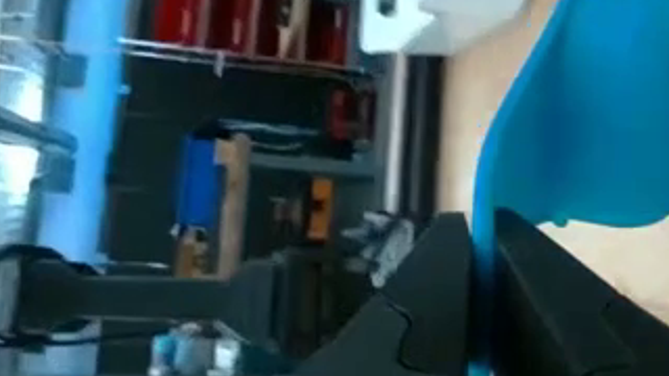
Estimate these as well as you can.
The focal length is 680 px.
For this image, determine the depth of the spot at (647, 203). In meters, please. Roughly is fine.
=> 0.12 meters
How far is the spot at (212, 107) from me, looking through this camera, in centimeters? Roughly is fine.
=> 457 centimeters
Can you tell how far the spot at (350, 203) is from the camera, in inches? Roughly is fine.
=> 146 inches
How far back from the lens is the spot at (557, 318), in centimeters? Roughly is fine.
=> 7 centimeters
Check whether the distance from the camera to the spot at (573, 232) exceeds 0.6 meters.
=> no
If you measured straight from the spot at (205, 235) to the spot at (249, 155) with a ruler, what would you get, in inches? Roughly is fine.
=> 25 inches
